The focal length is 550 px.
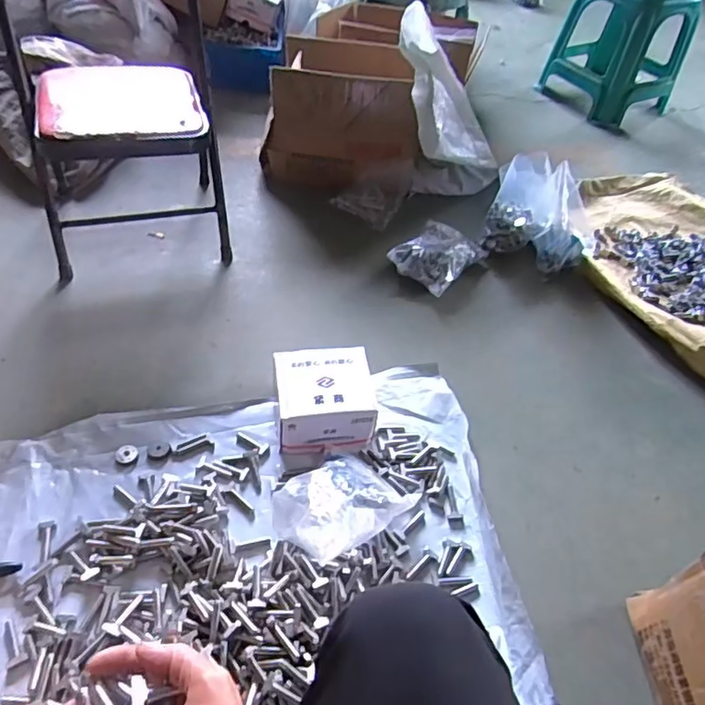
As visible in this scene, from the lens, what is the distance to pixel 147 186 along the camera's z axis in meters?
1.303

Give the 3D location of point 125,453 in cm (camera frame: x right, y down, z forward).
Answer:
(-33.3, 14.8, 80.7)

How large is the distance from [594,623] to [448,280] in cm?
65.7

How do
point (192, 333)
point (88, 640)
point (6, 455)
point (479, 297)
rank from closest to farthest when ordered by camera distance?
point (88, 640)
point (6, 455)
point (192, 333)
point (479, 297)

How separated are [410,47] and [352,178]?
315 millimetres

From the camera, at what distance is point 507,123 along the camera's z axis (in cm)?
176.5

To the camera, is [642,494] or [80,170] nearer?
[642,494]

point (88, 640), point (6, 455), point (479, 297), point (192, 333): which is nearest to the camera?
point (88, 640)

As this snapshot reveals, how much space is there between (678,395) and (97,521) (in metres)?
0.963

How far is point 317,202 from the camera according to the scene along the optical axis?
133.2 centimetres

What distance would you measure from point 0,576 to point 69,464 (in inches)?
6.44

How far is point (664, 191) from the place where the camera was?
145.9 cm

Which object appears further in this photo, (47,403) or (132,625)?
(47,403)

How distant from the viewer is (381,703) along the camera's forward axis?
35.4 cm

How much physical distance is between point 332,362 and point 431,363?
21.0 centimetres

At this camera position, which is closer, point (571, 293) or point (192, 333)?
point (192, 333)

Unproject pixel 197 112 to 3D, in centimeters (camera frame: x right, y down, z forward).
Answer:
(-28.4, -43.8, 100.7)

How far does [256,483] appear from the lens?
801 mm

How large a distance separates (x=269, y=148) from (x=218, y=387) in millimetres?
686

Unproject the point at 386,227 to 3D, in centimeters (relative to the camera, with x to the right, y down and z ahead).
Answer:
(7.8, -29.0, 127.9)

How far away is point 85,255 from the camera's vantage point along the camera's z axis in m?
1.112

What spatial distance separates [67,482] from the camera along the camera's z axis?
776mm

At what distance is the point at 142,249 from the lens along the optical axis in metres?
1.150
